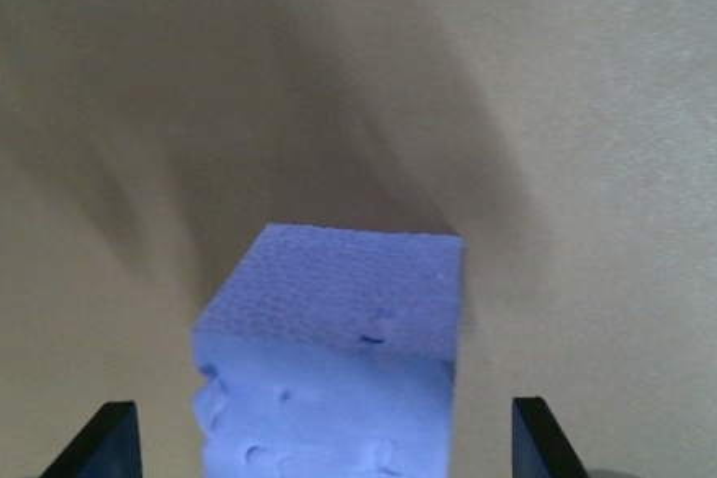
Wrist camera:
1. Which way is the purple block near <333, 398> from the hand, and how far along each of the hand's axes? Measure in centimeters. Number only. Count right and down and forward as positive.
(+0.3, -1.5, -2.4)
